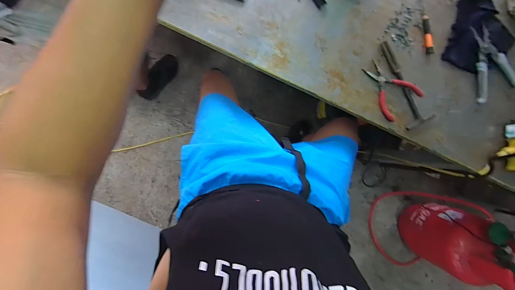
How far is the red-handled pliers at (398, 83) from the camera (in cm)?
59.1
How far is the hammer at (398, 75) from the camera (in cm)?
59.6
